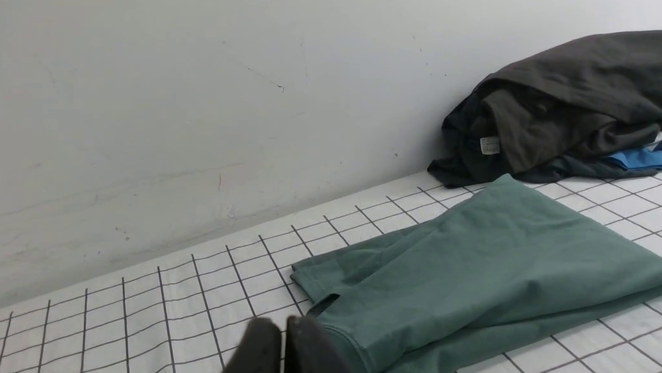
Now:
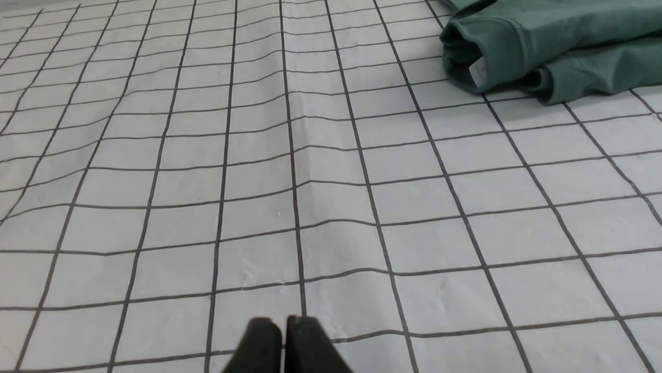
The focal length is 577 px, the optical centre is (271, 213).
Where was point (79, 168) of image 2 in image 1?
out of view
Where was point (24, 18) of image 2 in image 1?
out of view
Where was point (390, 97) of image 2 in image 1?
out of view
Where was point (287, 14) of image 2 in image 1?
[171, 315]
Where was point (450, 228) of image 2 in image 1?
out of view
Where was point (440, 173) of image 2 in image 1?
out of view
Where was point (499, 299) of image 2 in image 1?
out of view
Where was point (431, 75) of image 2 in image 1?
out of view
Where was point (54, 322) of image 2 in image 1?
out of view
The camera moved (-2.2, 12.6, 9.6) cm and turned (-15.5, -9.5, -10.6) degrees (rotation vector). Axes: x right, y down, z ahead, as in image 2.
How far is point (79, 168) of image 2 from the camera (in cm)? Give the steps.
Match in image 1: out of view, so can't triangulate
Depth by eye ≈ 42.3 cm
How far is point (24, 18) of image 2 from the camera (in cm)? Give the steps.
Match in image 1: out of view, so can't triangulate
Depth by eye ≈ 68.4 cm
